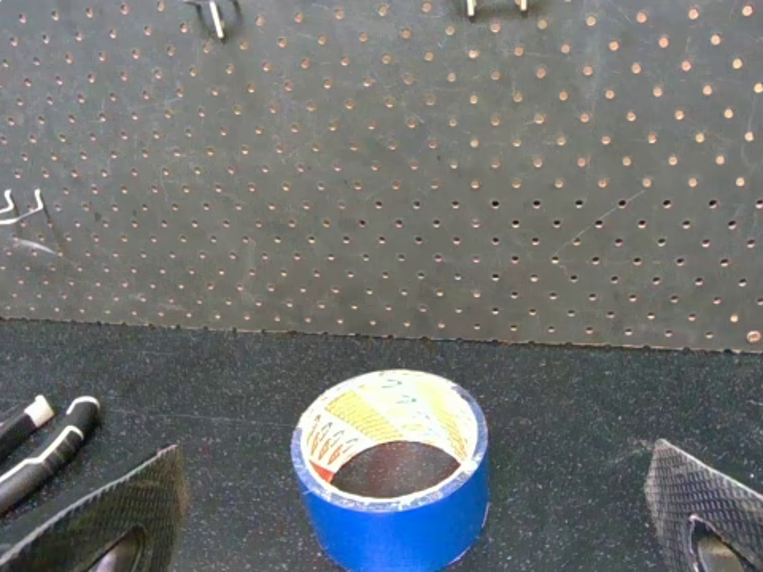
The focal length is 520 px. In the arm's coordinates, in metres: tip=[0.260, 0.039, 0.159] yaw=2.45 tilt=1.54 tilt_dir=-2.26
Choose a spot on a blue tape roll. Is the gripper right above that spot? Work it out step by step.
Blue tape roll: at (390, 466)
Going straight down, the gripper lands: below the image
Error right in the image ≈ -0.028 m
Error up in the image ≈ 0.130 m
Image right, in the arm's axes = (cos(yaw), sin(yaw)) = (cos(2.45), sin(2.45)) = (-0.770, 0.638)
Image up, in the arm's axes = (-sin(yaw), cos(yaw)) = (-0.638, -0.770)
Move = error right × image right + error up × image up = -0.028 × (-0.770, 0.638) + 0.130 × (-0.638, -0.770) = (-0.061, -0.118) m
New position = tip + move = (0.260, 0.039) + (-0.061, -0.118) = (0.199, -0.079) m
Distance to move = √((-0.061)² + (-0.118)²) = 0.133 m
Lined up (within 0.02 m)? 0.133 ≥ 0.02, so no
